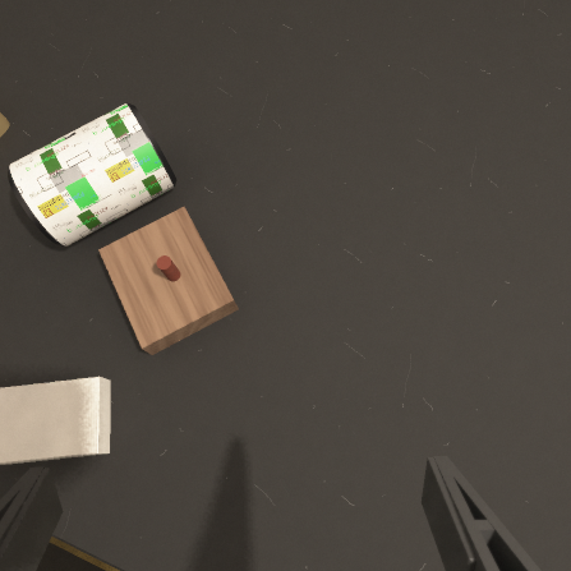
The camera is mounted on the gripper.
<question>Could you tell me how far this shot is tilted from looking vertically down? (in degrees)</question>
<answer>20</answer>
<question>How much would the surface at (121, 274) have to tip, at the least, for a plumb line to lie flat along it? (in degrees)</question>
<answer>90</answer>
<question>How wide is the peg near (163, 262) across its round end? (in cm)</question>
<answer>1</answer>
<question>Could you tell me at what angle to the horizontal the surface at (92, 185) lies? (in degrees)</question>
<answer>47</answer>
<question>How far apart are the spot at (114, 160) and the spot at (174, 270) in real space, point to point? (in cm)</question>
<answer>9</answer>
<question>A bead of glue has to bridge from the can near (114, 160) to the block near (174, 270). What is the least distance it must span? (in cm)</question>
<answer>2</answer>
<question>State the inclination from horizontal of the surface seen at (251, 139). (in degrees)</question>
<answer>0</answer>
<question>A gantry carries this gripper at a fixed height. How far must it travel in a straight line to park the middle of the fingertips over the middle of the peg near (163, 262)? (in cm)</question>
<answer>16</answer>
